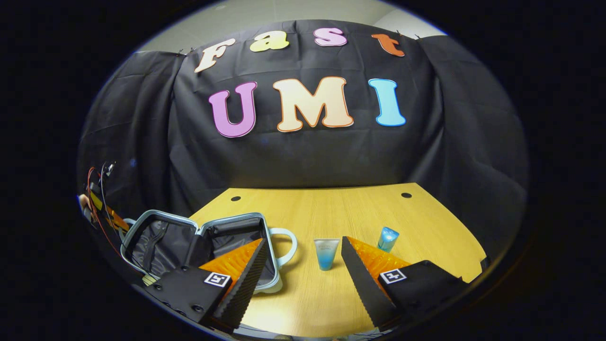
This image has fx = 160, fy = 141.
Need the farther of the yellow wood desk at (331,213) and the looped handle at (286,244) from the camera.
The yellow wood desk
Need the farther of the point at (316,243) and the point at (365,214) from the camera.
The point at (365,214)
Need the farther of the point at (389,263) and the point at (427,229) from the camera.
The point at (427,229)
